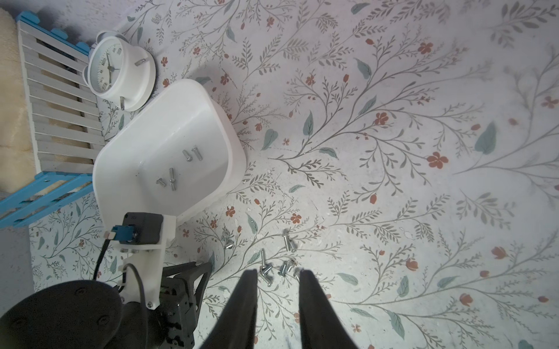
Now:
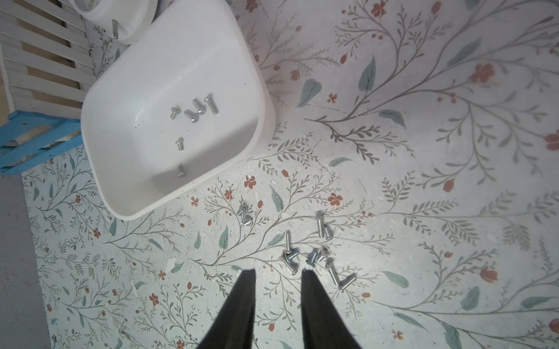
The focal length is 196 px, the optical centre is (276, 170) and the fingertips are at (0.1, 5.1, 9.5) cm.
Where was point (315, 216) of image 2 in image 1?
[282, 234]
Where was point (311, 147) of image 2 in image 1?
[274, 179]
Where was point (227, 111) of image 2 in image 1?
[209, 157]
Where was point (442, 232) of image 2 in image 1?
[374, 235]
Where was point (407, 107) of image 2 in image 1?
[337, 144]
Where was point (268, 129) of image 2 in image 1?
[240, 168]
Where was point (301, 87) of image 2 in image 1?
[263, 135]
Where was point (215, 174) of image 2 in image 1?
[201, 206]
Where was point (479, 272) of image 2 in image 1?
[405, 264]
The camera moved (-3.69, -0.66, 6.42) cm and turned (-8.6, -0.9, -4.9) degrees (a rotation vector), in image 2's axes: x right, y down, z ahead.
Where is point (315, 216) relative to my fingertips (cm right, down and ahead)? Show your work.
Same point in image 1: (282, 234)
Lens distortion: small
Without the rotation = (282, 234) rotated by (8.6, 0.9, 4.9) degrees = (281, 203)
Disparity in x = 281 - 315 = -34 px
Pixels from centre = 281 - 276 = 5 px
Depth = (focal length * move right - pixels from centre * move ahead) / disparity = (196 * (-3.69) - 5 * 6.42) / (-34) = (-723.24 - 32.1) / (-34) = -755.34 / (-34) = 22.2 cm
Right of the camera: about 4.4 cm
Down from the camera: about 4.8 cm
Offset = (right, down, depth) - fingertips = (4.4, 4.8, 22.2) - (0.1, 5.1, 9.5) = (4.3, -0.3, 12.7) cm
Would closing now pinch that exact spot? no
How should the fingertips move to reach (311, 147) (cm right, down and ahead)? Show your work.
Same point in image 1: (274, 179)
Lens distortion: small
Without the rotation = (274, 179) rotated by (8.6, 0.9, 4.9) degrees = (278, 149)
Disparity in x = 278 - 311 = -33 px
Pixels from centre = 278 - 276 = 2 px
Depth = (focal length * move right - pixels from centre * move ahead) / disparity = (196 * (-3.69) - 2 * 6.42) / (-33) = (-723.24 - 12.84) / (-33) = -736.08 / (-33) = 22.3 cm
Right of the camera = (x - centre x) * depth / focal length = (311 - 276) * 22.3 / 196 = 4.0 cm
Down from the camera = (y - centre y) * depth / focal length = (147 - 170) * 22.3 / 196 = -2.6 cm
Offset = (right, down, depth) - fingertips = (4.0, -2.6, 22.3) - (0.1, 5.1, 9.5) = (3.9, -7.7, 12.8) cm
Would closing now pinch that exact spot? no
